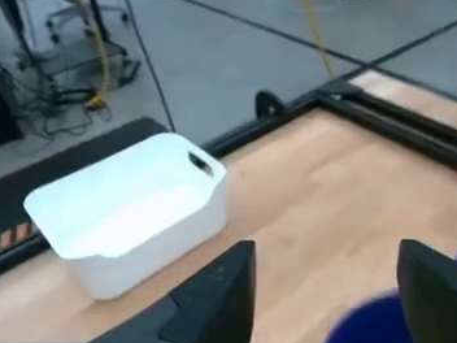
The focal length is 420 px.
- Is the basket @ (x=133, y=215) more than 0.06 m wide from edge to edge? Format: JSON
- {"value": true}
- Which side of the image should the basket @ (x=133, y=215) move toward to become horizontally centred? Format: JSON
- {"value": "right"}
